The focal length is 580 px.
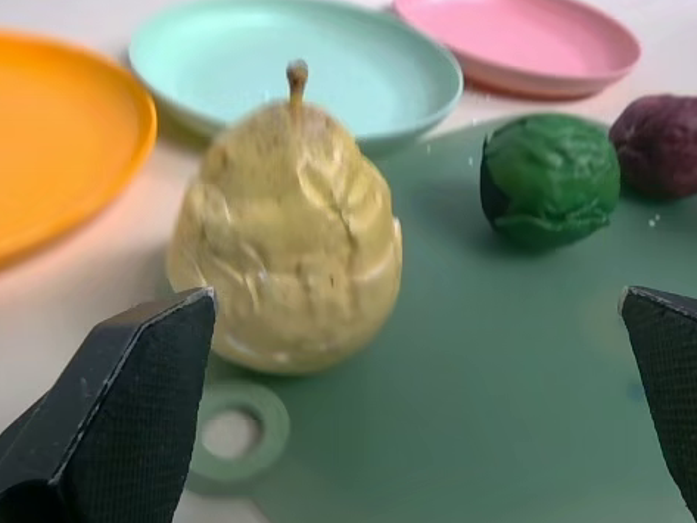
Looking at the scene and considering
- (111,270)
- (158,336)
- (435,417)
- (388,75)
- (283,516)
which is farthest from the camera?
(388,75)

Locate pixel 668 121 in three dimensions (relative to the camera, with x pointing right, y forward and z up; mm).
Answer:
(158, 280, 70)

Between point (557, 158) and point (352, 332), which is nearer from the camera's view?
point (352, 332)

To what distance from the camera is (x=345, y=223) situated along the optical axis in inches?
6.31

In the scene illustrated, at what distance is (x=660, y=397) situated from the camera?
0.288 ft

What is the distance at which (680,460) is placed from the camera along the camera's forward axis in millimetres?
83

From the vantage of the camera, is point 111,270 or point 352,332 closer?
point 352,332

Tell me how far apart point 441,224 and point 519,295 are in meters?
0.051

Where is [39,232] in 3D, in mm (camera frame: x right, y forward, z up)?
(-113, 215, 11)

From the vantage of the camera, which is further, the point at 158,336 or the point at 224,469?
the point at 224,469

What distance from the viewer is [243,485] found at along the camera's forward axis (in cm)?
16.8

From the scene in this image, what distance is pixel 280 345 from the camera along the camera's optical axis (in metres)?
0.171

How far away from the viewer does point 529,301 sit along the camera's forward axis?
239mm

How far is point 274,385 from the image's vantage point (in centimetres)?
19.4

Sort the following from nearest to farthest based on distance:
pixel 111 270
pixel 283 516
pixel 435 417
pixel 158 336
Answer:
pixel 158 336 → pixel 283 516 → pixel 435 417 → pixel 111 270

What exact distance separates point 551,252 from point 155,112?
0.201 meters

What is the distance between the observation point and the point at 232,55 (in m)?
0.373

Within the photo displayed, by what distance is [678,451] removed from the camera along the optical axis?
83 mm

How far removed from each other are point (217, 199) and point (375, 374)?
83mm

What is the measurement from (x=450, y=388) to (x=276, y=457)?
0.065m

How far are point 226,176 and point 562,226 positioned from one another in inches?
5.68

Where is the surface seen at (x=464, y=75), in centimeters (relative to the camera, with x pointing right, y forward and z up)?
(8.0, 39.3, 12.7)
